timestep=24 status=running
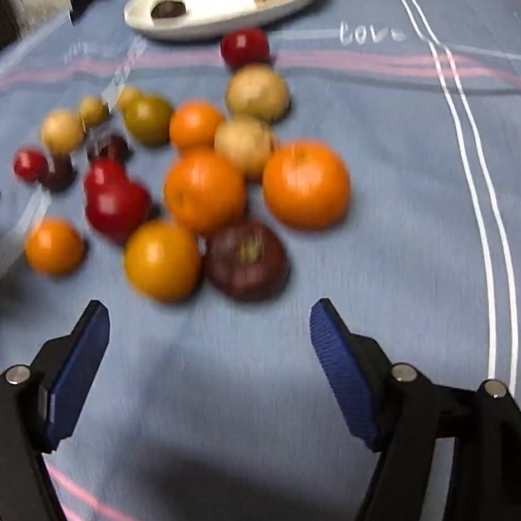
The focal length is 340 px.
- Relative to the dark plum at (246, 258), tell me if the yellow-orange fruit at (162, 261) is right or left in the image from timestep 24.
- Left
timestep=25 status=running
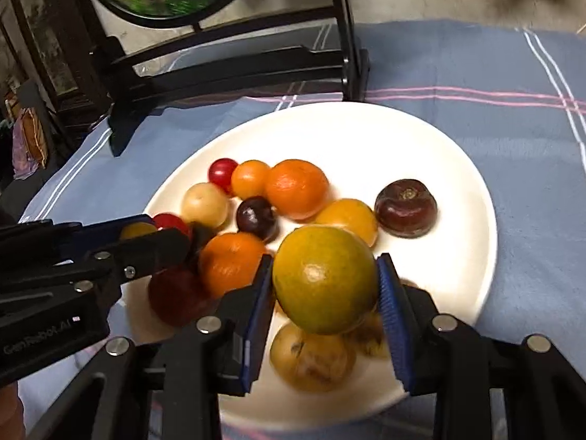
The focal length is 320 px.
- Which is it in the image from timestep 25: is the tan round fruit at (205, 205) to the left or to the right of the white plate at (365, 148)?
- Left
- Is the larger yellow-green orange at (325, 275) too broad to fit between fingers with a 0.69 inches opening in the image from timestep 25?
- Yes
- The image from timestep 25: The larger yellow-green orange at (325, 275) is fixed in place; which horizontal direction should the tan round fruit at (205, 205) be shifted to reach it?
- Right
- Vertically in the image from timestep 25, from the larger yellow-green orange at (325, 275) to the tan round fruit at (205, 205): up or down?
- Up
